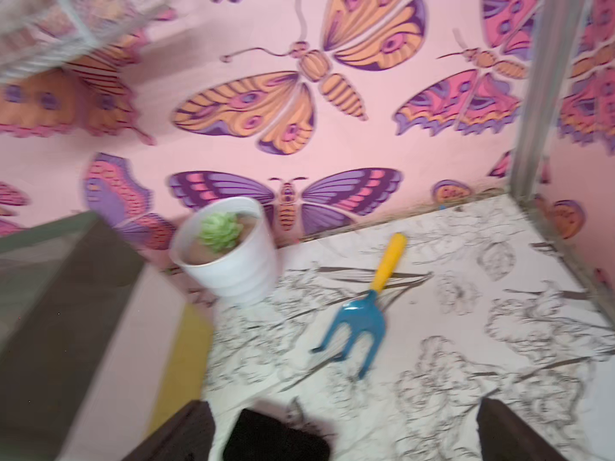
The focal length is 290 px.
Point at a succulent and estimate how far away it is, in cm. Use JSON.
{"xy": [219, 233], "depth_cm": 38.7}
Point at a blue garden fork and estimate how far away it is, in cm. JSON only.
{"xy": [360, 314], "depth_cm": 38.3}
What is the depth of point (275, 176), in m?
0.479
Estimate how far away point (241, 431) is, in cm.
31.0
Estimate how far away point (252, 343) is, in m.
0.406
